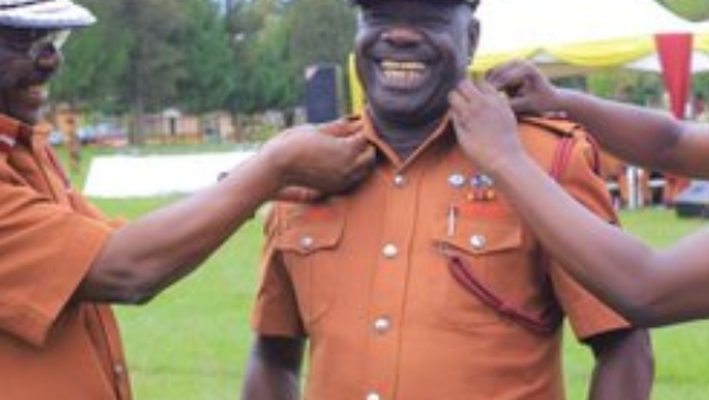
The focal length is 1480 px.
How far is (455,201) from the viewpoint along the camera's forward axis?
305 cm

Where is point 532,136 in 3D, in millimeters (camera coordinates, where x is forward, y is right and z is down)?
(3034, 364, -129)

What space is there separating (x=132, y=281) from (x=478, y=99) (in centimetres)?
79

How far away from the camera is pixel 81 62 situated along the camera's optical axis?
61168 mm

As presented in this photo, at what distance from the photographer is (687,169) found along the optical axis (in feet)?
11.2

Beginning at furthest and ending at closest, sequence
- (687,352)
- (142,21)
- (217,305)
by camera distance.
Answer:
(142,21), (217,305), (687,352)

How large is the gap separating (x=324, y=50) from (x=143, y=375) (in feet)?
188

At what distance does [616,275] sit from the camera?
2.48m

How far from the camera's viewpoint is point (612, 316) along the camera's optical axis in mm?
2886

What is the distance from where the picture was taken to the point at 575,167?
2.95m

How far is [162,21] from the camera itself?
203ft

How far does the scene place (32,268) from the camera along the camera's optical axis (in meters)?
2.99

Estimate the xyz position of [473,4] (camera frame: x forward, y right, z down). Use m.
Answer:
(3.09, 0.25, -0.41)

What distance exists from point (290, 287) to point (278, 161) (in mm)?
347

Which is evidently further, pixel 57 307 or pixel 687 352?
pixel 687 352

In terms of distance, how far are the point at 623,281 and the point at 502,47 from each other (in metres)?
17.5

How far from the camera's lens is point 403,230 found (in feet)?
10.0

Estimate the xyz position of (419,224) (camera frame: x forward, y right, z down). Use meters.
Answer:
(3.05, 0.13, 0.05)

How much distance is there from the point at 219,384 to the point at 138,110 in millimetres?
57008

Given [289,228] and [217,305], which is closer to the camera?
[289,228]

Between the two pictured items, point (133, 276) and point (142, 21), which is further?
point (142, 21)

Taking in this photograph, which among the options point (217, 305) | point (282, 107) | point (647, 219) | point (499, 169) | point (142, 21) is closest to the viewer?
point (499, 169)

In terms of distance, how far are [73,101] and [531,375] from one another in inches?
2489
